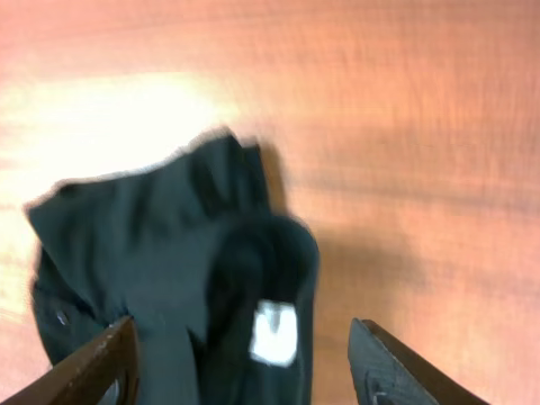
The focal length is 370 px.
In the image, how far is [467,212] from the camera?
22.6cm

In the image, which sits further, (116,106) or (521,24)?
(116,106)

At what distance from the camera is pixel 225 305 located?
23.9 centimetres

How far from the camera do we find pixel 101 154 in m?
0.328

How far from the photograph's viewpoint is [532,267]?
21.2cm

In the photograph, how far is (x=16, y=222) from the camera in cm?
35.3

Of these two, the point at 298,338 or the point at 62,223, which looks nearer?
the point at 298,338

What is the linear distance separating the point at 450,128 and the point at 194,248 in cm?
18.2

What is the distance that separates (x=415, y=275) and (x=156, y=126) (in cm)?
23.3

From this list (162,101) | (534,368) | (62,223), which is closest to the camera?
(534,368)

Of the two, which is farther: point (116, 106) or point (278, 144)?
point (116, 106)

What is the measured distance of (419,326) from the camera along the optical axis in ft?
0.742

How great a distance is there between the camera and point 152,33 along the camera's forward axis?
0.327 m

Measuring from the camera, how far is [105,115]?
33.3 centimetres

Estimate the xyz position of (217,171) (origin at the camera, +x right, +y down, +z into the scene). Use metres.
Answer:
(-0.038, -0.022, 0.261)

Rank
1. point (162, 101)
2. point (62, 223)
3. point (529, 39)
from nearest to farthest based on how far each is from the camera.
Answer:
point (529, 39), point (62, 223), point (162, 101)

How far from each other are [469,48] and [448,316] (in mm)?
169

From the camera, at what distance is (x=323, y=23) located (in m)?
0.273

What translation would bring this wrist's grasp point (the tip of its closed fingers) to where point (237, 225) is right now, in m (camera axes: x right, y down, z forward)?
(-0.016, -0.020, 0.142)

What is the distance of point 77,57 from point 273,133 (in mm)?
233

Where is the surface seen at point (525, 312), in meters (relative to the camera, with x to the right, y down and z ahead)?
(0.143, 0.061, 0.210)

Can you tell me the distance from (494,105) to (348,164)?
0.308ft

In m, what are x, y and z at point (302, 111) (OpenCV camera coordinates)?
(0.023, -0.067, 0.269)

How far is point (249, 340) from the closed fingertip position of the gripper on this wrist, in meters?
0.159

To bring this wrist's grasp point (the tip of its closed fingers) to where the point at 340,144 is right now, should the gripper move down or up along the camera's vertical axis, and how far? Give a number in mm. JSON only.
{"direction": "up", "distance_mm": 75}

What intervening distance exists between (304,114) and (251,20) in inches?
3.76

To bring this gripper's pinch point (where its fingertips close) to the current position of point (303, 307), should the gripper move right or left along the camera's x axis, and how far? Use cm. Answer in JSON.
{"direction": "right", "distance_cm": 2.6}
